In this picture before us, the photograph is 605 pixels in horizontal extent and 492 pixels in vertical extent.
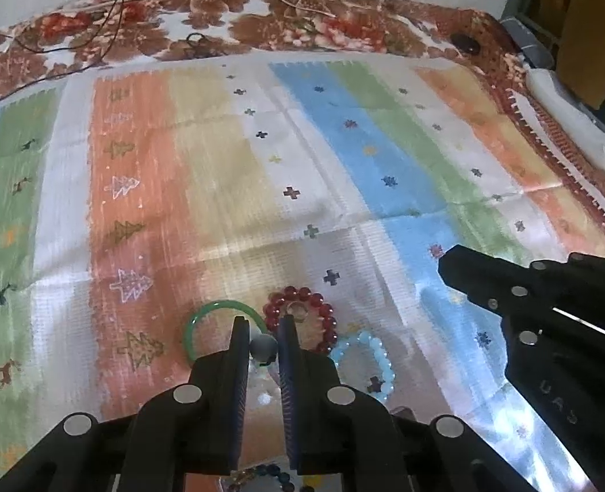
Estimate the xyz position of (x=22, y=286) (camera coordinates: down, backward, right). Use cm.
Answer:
(4.2, -26.9, -27.6)

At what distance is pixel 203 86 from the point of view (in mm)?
517

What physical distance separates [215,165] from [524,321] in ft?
1.239

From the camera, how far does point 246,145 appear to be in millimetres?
443

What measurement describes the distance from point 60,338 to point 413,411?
0.324m

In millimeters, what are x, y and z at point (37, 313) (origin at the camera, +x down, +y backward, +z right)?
(65, -259, -247)

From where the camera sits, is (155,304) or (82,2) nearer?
(155,304)

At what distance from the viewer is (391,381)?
11.74 inches

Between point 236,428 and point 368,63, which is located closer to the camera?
point 236,428

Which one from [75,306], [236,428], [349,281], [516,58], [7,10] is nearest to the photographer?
[236,428]

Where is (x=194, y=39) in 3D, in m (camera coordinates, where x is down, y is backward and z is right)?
(-0.423, -0.608, -0.211)

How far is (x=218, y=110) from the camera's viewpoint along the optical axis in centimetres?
48.1

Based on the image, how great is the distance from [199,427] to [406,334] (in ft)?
0.951

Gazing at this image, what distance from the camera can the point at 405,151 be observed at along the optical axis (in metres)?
0.506

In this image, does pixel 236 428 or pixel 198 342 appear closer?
pixel 236 428

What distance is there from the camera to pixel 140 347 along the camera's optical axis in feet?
0.895

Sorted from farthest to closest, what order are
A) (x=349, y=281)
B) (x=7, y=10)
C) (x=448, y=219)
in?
(x=7, y=10) > (x=448, y=219) > (x=349, y=281)

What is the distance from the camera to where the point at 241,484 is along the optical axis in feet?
0.735

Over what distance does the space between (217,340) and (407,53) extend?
2.600 ft

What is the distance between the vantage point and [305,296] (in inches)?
13.15

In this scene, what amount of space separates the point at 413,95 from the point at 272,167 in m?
0.386

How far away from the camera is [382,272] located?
1.200 feet

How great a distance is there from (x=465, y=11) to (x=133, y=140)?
1072mm
